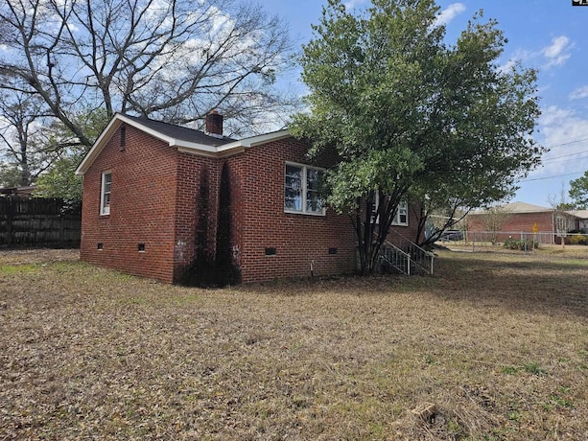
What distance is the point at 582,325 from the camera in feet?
18.1

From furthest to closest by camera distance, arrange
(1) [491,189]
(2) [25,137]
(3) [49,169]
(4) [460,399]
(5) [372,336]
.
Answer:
(2) [25,137] → (3) [49,169] → (1) [491,189] → (5) [372,336] → (4) [460,399]

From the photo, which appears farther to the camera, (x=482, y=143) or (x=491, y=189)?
(x=491, y=189)

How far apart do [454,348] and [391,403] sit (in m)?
1.75

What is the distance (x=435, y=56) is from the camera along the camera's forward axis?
8.91 m

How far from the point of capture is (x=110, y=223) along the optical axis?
11.4 m

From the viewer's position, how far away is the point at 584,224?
1721 inches

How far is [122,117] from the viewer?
11.1 metres

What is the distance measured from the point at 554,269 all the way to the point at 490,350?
39.4 ft

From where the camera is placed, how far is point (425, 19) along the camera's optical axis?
884 cm

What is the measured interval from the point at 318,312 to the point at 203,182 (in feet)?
15.8

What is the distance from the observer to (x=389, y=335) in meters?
4.87

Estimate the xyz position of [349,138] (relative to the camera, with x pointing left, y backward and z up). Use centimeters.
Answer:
(-121, -848, 179)

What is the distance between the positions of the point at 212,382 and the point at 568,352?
3809 mm

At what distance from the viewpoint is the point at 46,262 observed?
38.8 feet

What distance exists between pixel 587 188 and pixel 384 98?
62.1 metres

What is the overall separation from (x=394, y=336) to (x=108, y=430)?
3.36 meters

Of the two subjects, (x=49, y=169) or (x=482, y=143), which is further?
(x=49, y=169)

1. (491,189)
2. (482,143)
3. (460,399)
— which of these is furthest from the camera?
(491,189)

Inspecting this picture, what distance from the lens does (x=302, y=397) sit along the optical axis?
3.04 m

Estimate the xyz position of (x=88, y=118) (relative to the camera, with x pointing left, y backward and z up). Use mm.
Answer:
(10486, -19855, 5218)

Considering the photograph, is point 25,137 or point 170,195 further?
point 25,137

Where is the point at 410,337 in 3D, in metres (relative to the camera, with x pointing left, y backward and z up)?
(-1.42, -4.74, -1.43)
